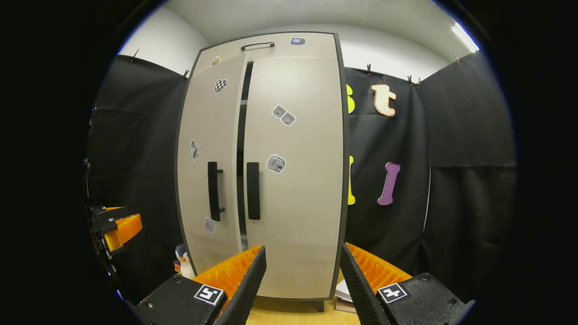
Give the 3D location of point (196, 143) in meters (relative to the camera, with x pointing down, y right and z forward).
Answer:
(-0.072, -0.257, 0.430)

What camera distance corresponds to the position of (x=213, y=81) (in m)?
0.434

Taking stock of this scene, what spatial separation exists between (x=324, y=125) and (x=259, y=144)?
0.155m

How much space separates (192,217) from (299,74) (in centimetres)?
53.8

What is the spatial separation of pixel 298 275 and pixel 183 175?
0.464 metres

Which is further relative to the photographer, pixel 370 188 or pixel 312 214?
pixel 370 188

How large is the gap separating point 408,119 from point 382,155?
399 millimetres

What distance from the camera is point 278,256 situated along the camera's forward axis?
15.14 inches

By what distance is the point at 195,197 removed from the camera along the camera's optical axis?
1.395ft

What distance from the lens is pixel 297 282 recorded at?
37.3 centimetres

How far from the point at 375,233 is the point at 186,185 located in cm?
107.4

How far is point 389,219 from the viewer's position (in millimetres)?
910

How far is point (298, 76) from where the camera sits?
0.396 metres

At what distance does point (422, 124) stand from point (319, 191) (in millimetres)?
1089

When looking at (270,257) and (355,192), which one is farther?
(355,192)

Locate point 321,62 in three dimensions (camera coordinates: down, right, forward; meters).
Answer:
(-0.327, 0.083, 0.392)

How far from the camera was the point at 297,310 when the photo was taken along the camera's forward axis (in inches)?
14.56

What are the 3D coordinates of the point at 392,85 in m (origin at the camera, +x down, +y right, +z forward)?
(-0.675, 0.710, 0.926)

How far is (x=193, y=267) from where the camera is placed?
1.404 ft

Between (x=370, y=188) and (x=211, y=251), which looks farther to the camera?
(x=370, y=188)

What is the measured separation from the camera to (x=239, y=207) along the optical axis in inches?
15.98
